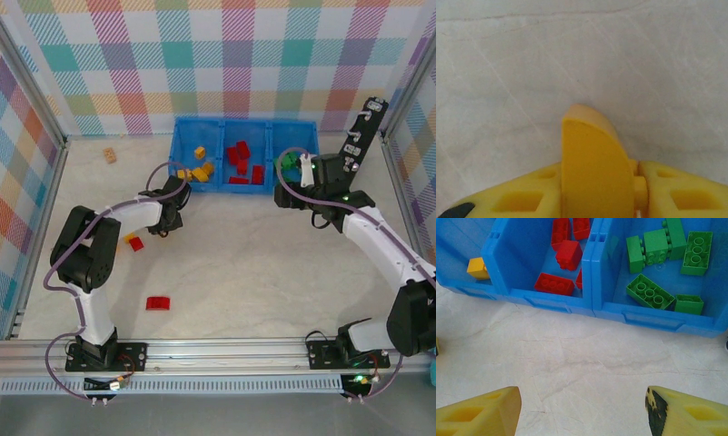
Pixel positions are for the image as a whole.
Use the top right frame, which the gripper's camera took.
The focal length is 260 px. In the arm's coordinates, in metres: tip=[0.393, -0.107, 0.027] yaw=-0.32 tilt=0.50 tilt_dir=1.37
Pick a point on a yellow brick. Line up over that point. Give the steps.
Yellow brick: pixel (591, 162)
Where the gripper would land: (605, 175)
Gap right in the picture ~ -0.003 m
Gap up in the picture ~ 0.009 m
Picture right, in the arm's axes = (cos(yaw), sin(yaw)) = (cos(-0.32), sin(-0.32)) = (0.949, -0.315)
Picture up, in the arm's axes = (-sin(yaw), cos(yaw)) = (0.315, 0.949)
Move = gap right * picture right + gap up * picture up = -0.003 * (0.949, -0.315) + 0.009 * (0.315, 0.949) = (0.000, 0.009) m
Goal = tip + move = (0.393, -0.107) + (0.000, 0.009) = (0.393, -0.098) m
Distance to move = sqrt(0.000**2 + 0.009**2) = 0.009 m
Lined up already (within 0.02 m)? 0.009 < 0.02, so yes
